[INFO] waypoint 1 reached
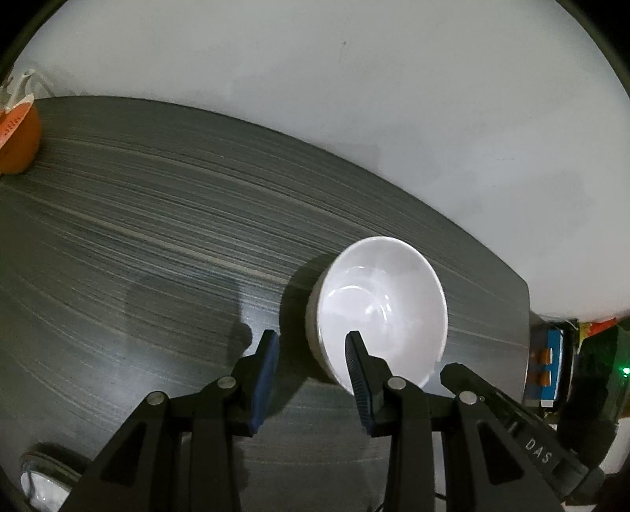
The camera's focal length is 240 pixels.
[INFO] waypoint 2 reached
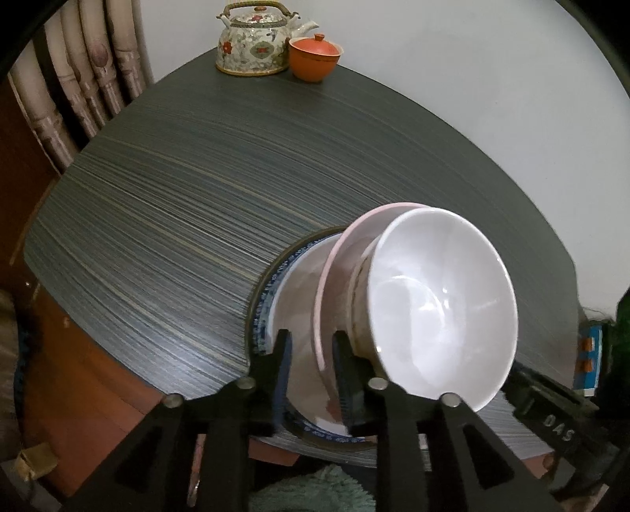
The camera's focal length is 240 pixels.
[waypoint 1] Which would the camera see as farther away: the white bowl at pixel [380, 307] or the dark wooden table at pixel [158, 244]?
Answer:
I think the white bowl.
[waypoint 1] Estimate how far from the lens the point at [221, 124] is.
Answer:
Roughly 19.6 cm.
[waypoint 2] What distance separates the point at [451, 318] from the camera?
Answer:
I'd say 14.9 cm.
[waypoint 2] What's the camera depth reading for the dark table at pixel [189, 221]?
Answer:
It's 21.2 cm away.
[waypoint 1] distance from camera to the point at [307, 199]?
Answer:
Roughly 21.4 cm from the viewpoint.
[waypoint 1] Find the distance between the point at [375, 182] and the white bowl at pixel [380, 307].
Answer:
It's about 13.8 cm.
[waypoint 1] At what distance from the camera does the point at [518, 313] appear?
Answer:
35.5 cm, roughly.
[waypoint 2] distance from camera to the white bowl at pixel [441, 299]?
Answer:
Maybe 15.3 cm.
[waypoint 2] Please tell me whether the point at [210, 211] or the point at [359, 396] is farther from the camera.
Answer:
My answer is the point at [210, 211].
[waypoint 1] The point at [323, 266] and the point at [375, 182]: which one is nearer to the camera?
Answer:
I'd say the point at [323, 266].
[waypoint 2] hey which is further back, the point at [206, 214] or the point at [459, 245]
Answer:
The point at [206, 214] sits farther back.
